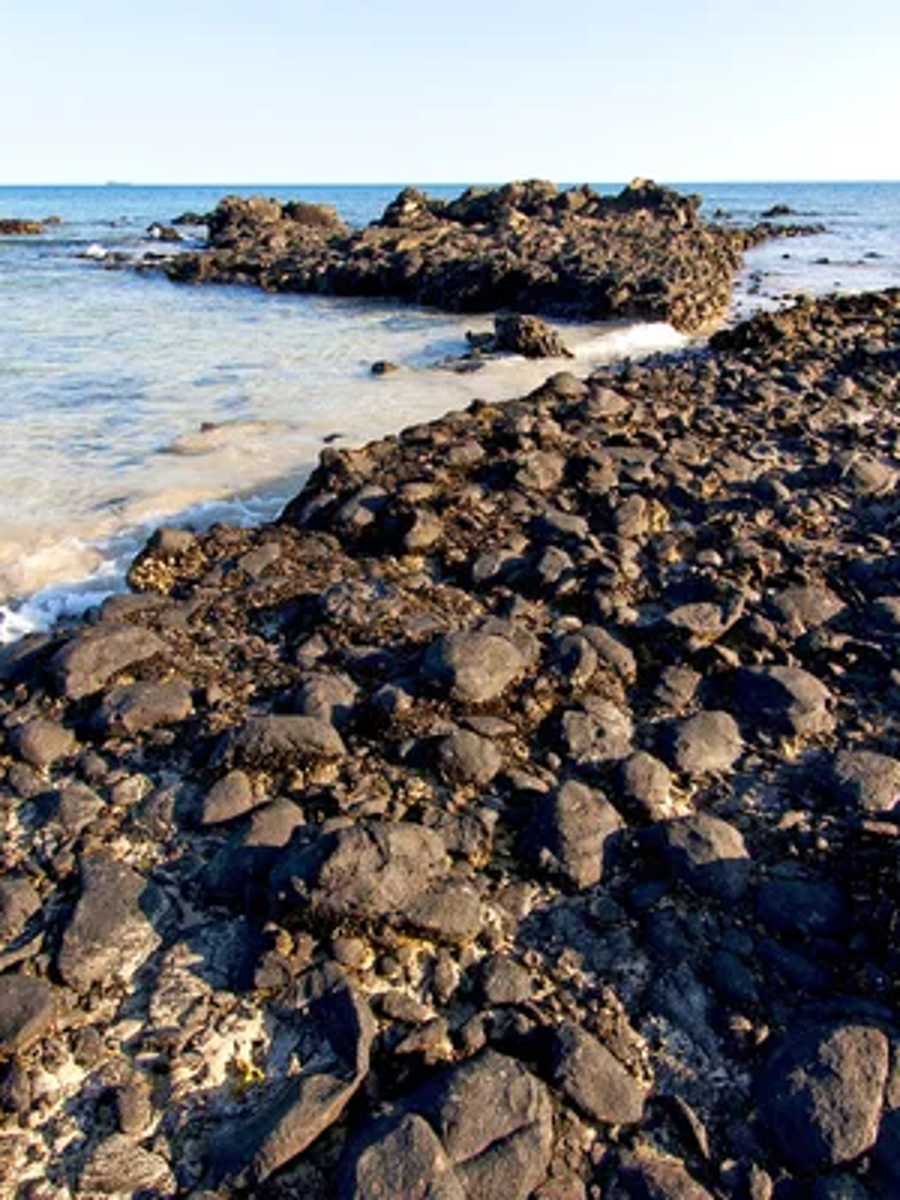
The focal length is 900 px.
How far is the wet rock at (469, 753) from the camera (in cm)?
327.9
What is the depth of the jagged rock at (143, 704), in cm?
364.1
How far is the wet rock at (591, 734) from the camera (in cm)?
347.9
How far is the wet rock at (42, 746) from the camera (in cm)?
351.0
